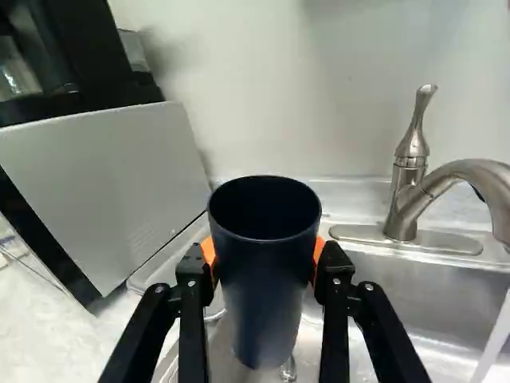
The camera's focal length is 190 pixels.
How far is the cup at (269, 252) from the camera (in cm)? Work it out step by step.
Actual size ≈ 17.0 cm
Opposite edges: (259, 175), (285, 360)
Size in the image = √((285 - 259)² + (360 - 175)²) = 187 px
Distance = focal length × actual size / size in the image = 190 × 17.0 / 187 = 17.3 cm
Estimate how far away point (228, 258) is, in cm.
10.4
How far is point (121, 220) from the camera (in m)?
0.36
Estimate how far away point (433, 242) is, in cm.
35.2
